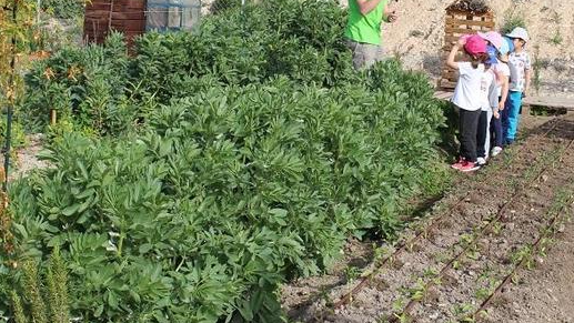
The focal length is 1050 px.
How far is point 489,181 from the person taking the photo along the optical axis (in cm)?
1087

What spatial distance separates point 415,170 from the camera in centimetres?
923

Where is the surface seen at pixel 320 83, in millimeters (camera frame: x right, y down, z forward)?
(338, -787, 10667)

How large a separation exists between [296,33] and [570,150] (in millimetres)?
3775

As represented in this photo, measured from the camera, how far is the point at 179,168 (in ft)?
20.2

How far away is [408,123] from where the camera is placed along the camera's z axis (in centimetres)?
949

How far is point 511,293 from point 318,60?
166 inches

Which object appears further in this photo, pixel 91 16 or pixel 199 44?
pixel 91 16

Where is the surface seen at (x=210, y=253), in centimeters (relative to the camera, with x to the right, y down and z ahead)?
(-44, 53, 612)

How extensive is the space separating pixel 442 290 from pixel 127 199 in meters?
2.81

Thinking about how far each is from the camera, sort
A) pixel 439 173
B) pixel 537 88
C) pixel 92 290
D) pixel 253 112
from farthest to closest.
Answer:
pixel 537 88 → pixel 439 173 → pixel 253 112 → pixel 92 290

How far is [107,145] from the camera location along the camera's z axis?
5.98 metres

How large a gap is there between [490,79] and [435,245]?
11.3 feet

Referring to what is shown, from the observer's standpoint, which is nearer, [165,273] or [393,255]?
[165,273]

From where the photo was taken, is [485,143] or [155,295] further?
[485,143]

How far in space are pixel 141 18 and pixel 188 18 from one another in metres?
2.56

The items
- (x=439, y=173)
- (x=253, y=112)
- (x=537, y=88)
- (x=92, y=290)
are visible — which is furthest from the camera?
(x=537, y=88)

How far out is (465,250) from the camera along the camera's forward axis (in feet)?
27.2

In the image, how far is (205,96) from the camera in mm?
7261

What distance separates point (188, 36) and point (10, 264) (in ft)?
23.4

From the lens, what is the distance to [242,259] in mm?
6381

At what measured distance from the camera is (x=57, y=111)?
11878 mm

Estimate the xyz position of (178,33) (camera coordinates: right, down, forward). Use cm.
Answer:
(-130, -153, 1275)
